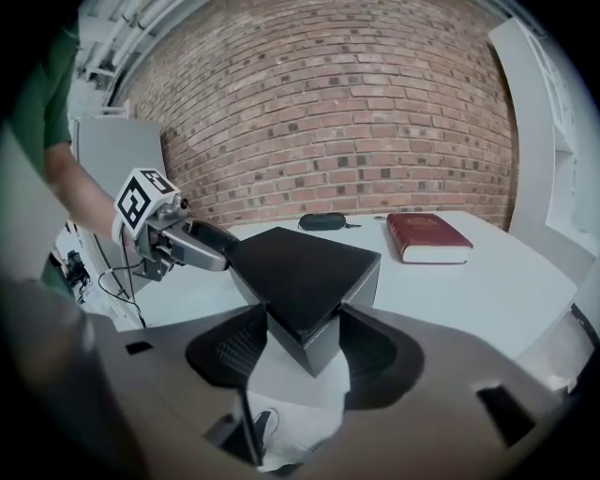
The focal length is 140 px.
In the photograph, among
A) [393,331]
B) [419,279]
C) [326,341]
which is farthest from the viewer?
[419,279]

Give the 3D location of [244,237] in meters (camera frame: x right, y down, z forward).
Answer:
(-0.237, 0.009, 0.552)

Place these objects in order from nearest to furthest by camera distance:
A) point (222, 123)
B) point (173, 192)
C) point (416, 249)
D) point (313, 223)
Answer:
point (173, 192), point (416, 249), point (313, 223), point (222, 123)

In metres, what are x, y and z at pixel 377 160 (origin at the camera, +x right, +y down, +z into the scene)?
(0.309, -0.308, 0.502)

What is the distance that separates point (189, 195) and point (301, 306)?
982 mm

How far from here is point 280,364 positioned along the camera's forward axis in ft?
0.433

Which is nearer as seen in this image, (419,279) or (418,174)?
(419,279)

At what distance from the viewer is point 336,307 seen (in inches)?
3.70

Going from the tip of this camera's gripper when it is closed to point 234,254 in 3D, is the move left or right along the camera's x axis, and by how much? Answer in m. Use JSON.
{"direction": "left", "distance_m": 0.073}

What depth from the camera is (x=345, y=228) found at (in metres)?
0.476

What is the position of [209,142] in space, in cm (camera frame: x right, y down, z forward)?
(-48.0, -48.0, 57.6)

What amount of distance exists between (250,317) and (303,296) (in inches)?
1.66

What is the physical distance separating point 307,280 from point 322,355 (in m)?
0.064

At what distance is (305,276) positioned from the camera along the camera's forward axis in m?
0.118

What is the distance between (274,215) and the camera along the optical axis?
0.683 metres

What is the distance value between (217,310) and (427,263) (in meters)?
0.421

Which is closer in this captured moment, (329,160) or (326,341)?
(326,341)

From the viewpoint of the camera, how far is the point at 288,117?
0.488 metres

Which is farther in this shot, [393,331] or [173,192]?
[173,192]

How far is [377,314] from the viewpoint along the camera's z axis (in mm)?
67

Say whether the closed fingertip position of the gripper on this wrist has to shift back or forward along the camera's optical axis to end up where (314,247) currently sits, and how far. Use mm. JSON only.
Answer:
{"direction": "forward", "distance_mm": 41}

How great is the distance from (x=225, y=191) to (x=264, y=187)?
23.3 centimetres

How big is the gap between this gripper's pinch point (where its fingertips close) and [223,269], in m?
0.107

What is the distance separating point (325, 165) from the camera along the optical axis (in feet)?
1.805

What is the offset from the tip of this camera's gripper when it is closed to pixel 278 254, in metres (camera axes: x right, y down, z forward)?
(-0.018, -0.033, 0.039)

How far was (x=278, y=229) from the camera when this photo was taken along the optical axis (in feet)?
0.684

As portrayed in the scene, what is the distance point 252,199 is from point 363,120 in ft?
1.988
